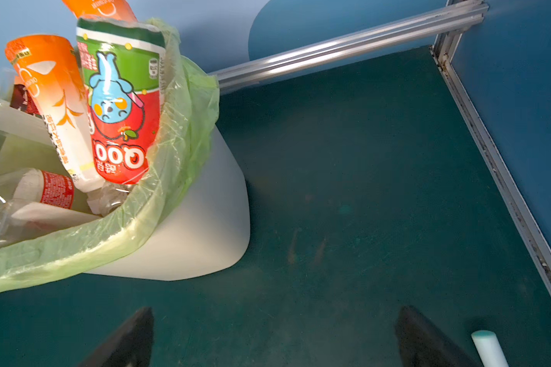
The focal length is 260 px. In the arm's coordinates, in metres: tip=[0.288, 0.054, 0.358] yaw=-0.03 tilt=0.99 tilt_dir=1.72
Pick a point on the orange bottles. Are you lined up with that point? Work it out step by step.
Orange bottles: at (59, 108)
Going straight down, the gripper lands at: (327, 324)
Offset right in the image ~ -0.240 m
Offset up in the image ~ 0.189 m
Image right, in the arm's axes = (cos(yaw), sin(yaw)) = (cos(-0.03), sin(-0.03)) = (1.000, -0.030)
Image up, in the arm's axes = (-sin(yaw), cos(yaw)) = (0.030, 1.000)
Move = offset right * image right + offset up * image up = -0.240 * (1.000, -0.030) + 0.189 * (0.030, 1.000) = (-0.234, 0.196) m
New position = tip + move = (0.288, 0.054) + (-0.234, 0.196) = (0.054, 0.250) m
Length of the move = sqrt((-0.234)**2 + 0.196**2) = 0.305 m
Lined up (within 0.02 m)? 0.305 >= 0.02, so no
